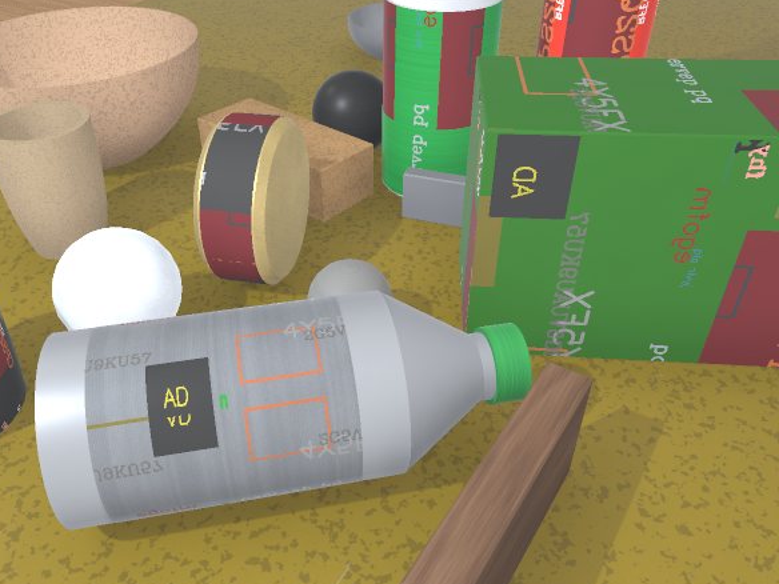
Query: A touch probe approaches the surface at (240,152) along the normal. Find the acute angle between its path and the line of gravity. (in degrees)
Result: 30
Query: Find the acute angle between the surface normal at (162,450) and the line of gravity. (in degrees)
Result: 62
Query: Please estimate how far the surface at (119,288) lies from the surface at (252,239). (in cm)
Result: 6.3
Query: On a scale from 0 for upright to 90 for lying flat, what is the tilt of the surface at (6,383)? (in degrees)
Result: 2
